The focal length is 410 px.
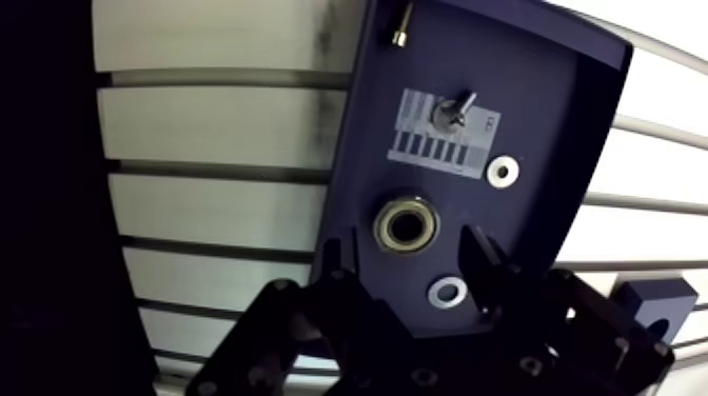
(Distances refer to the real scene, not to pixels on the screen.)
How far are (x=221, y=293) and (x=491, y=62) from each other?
0.202 meters

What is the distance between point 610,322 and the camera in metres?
0.100

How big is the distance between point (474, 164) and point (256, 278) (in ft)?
0.460

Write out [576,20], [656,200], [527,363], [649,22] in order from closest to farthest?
[527,363] < [576,20] < [649,22] < [656,200]

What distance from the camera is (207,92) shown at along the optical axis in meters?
0.187

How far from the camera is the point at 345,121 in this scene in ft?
0.531

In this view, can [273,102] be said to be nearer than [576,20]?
No

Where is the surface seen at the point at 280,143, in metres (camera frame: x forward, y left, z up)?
(0.199, 0.029, 0.029)

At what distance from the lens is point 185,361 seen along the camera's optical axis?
0.274 m

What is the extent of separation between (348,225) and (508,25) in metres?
0.129

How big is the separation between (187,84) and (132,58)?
3.3cm

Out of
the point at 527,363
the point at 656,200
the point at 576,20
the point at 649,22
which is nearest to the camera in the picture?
the point at 527,363

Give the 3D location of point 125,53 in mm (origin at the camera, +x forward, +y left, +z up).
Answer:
(176, 109, 76)

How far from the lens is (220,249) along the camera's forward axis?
0.233 meters

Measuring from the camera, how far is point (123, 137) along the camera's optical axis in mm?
196

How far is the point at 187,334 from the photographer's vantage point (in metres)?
0.259

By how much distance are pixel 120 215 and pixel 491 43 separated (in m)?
0.223

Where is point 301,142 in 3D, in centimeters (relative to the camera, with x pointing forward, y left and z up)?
(19.9, 1.8, 2.9)

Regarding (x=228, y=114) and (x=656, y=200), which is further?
(x=656, y=200)

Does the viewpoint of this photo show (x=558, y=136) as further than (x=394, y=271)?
No

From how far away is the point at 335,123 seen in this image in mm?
195

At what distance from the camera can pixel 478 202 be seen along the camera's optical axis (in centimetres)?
20.5
